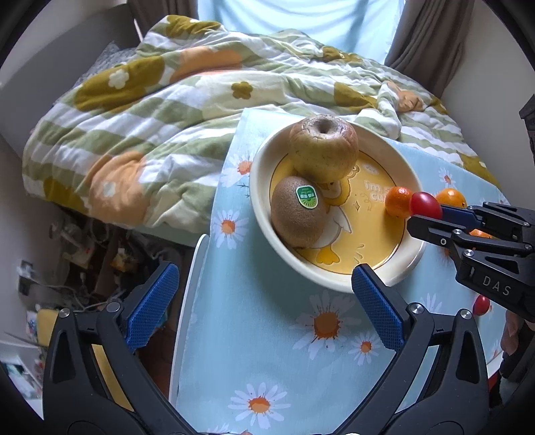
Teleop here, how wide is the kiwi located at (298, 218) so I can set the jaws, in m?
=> 0.048 m
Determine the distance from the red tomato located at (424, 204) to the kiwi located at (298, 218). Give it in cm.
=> 10.8 cm
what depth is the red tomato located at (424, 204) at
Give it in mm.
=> 132 mm
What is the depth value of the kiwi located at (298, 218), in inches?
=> 6.3 in
